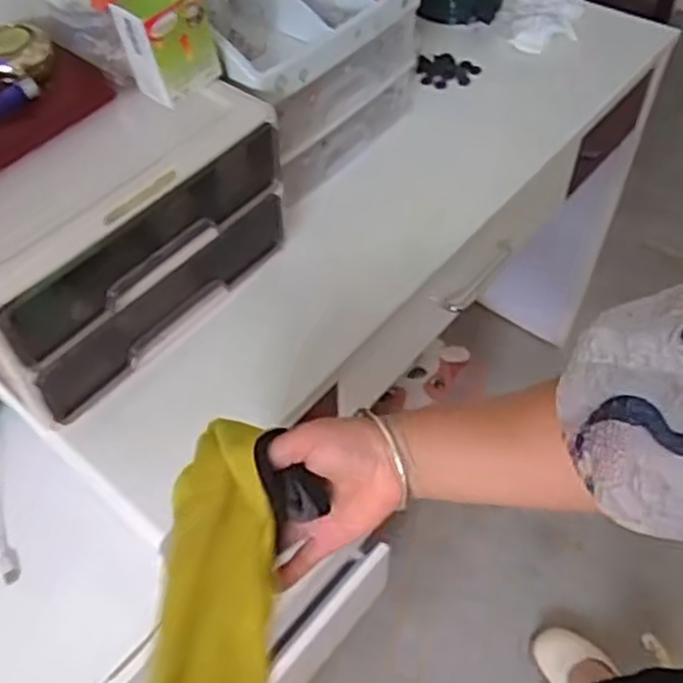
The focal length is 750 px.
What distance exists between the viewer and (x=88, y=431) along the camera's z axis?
70.5cm

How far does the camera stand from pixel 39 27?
66.4 centimetres

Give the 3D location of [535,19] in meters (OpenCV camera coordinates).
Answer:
(0.269, -0.450, 1.045)

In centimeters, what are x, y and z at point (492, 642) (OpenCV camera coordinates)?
(24.9, 50.1, 131.2)

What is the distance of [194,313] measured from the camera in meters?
0.760

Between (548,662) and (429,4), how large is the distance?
3.334ft

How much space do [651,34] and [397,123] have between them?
40.3 cm

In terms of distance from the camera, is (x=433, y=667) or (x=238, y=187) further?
(x=433, y=667)

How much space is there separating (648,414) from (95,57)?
1.928ft

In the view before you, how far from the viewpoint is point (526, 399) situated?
0.490 metres

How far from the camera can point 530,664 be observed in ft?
4.234

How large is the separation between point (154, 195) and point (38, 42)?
0.195m

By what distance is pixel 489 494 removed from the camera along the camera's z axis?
48.7cm

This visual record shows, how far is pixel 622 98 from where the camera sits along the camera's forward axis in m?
1.001

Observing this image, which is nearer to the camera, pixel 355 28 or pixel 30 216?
pixel 30 216

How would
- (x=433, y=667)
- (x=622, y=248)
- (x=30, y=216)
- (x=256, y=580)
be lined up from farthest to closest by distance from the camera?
(x=622, y=248), (x=433, y=667), (x=30, y=216), (x=256, y=580)

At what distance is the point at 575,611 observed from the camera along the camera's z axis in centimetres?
131.6

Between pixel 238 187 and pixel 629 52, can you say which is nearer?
pixel 238 187

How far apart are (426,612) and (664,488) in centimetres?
101.9

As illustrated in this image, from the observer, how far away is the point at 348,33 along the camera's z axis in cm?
76.4

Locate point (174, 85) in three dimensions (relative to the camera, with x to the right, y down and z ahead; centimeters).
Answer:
(-15.3, -23.5, 66.3)

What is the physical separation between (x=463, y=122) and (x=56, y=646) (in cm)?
83.4

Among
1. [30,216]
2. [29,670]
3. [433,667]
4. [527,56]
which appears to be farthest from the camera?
[433,667]
